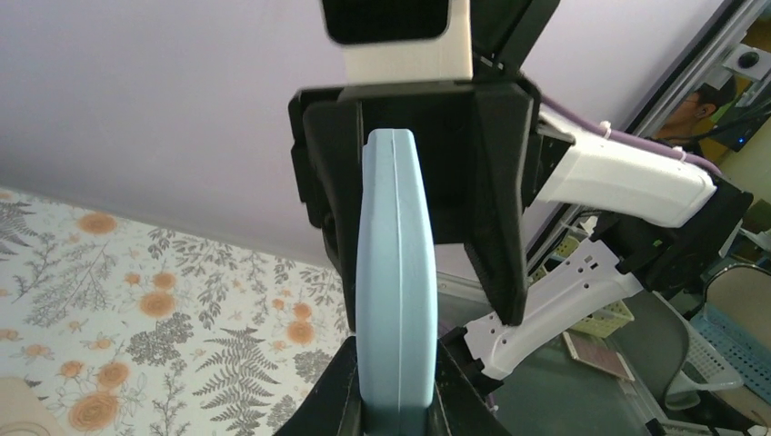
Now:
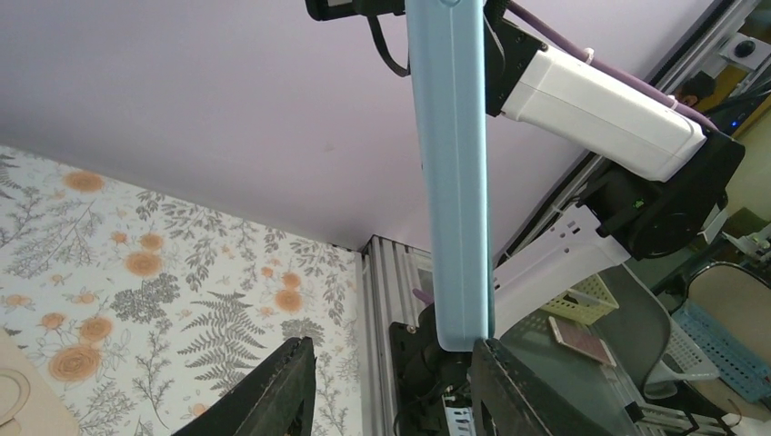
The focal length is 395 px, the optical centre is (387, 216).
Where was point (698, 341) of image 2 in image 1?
[719, 347]
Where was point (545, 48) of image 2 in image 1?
moved
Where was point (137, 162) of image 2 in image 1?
[148, 199]
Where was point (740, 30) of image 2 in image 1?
[743, 40]
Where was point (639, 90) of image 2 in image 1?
moved
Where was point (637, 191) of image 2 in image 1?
moved
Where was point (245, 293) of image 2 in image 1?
[256, 328]
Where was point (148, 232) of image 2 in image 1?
[160, 270]
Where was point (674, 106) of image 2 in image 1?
moved
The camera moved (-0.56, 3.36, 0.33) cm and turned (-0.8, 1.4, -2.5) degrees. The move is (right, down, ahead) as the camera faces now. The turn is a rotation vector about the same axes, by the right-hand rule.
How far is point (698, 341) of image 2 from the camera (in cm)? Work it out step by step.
In image 1: (719, 347)
Lens distortion: small
With the camera's turn undone = (719, 347) rotated by (0.8, -1.4, 2.5) degrees = (696, 352)
Disparity in y = 352 − 341 = 11 px
Pixels from centre = 352 − 216 = 136 px
Depth = (focal length × move down − pixels from centre × move ahead) ÷ disparity = (395 × 3.36 − 136 × 0.33) ÷ 11 = (1327.2 − 44.88) ÷ 11 = 1282.32 ÷ 11 = 116.6 cm
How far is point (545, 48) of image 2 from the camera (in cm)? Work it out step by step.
In image 1: it moved, so can't triangulate
Depth ≈ 26.4 cm
